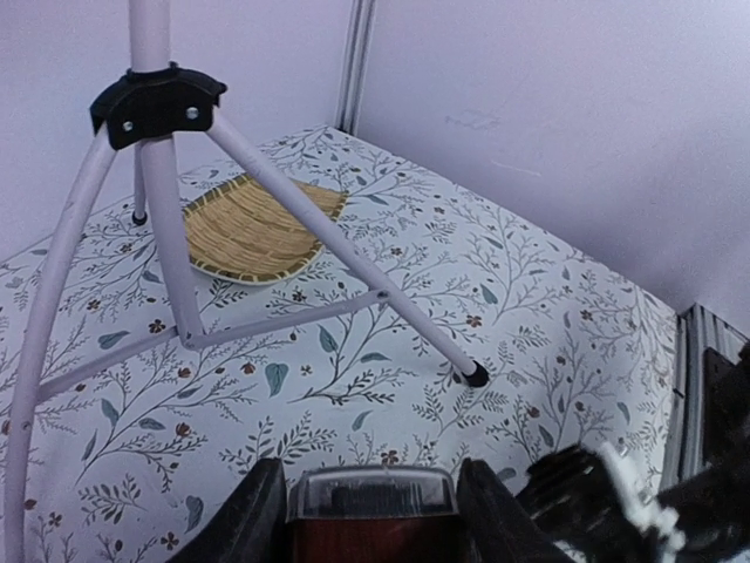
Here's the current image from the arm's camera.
If the gripper stays perfectly still, does the tripod leg seen at (225, 135) have to move to the right to line up with it? (yes/no) yes
is the woven straw tray seen at (246, 239) too far away for the fingertips if they can only reach 50 cm? (yes/no) no
If the gripper travels 28 cm the way it's pointing, do its fingertips stop short of the point level with the tripod leg seen at (225, 135)? (yes/no) no
Compared to the woven straw tray seen at (246, 239), which way vertically is the tripod leg seen at (225, 135) in the image, down or up? up
